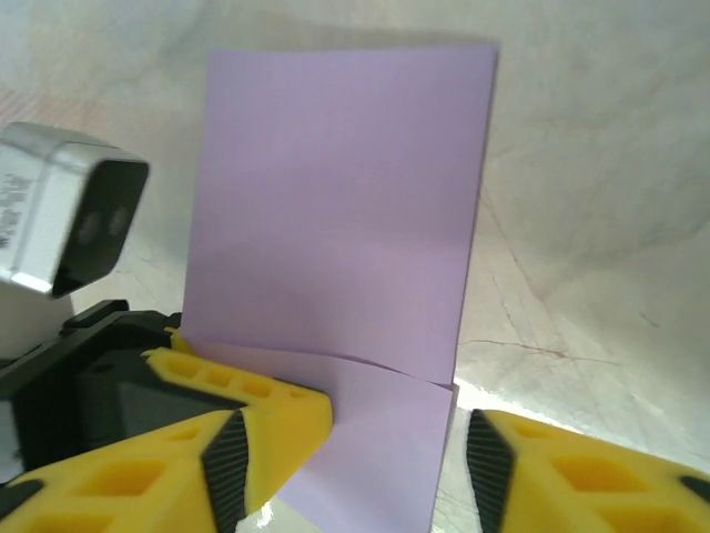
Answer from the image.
Between the point at column 300, row 277 and the point at column 90, row 27, the one that comes first in depth is the point at column 300, row 277.
From where the picture was taken, the point at column 382, row 492 is about 169 millimeters away.
Between the point at column 421, row 354 and the point at column 189, row 151, the one closer to the camera is the point at column 421, row 354.
Between the point at column 273, row 465 and the point at column 658, row 119, the greater distance from the camera belongs to the point at column 273, row 465.
